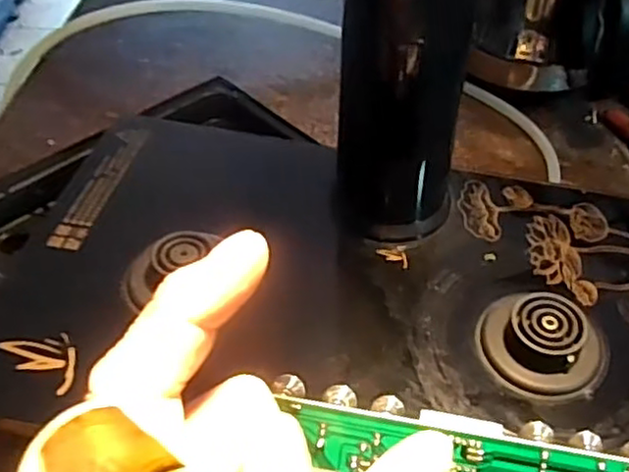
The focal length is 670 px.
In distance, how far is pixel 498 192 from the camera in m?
0.373

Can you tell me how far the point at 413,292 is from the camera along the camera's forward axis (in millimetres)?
320

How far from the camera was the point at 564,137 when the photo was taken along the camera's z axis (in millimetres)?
479

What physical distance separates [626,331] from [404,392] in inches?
4.48

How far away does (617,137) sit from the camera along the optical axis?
0.476 metres

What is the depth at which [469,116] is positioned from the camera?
0.492 m

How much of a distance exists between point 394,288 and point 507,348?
0.062 meters

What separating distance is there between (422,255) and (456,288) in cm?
2.8

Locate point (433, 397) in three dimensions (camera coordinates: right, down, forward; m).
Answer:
(0.052, 0.070, 0.279)

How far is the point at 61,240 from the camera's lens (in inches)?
13.75

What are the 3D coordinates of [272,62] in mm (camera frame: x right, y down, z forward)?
(-28, -131, 539)

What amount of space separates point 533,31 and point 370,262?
10.36 inches

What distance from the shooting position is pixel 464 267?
33.2 centimetres

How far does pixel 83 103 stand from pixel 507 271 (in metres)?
0.329

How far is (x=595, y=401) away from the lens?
27.6 cm

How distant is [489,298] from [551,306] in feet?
0.109

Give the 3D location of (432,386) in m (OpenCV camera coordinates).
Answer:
(0.053, 0.066, 0.284)

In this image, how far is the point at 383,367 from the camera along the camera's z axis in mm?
291
